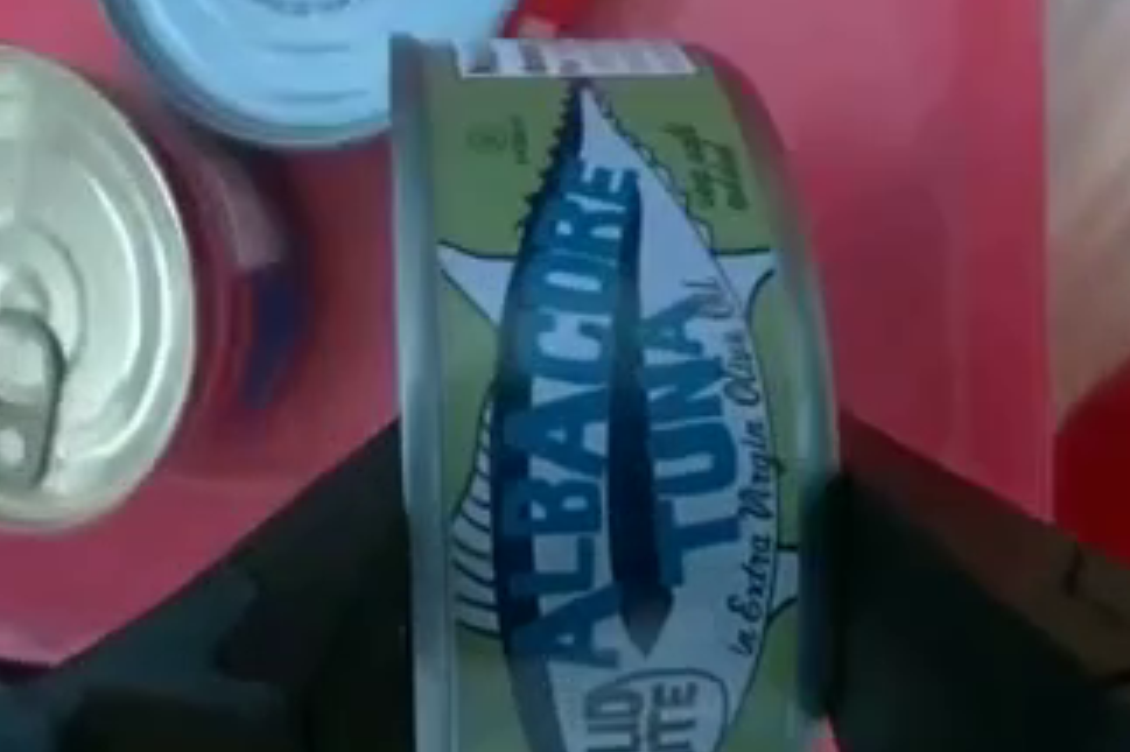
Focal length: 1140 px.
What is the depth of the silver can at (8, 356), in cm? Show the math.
Real size: about 8.5 cm
Endpoints: (8, 50), (8, 529)
Size in the image = 529 - 50 = 479 px
Depth = focal length * real size / size in the image = 1140 * 8.5 / 479 = 20.2 cm
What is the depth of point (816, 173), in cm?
19.3
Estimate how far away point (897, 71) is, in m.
0.187
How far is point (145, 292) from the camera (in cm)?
18.9
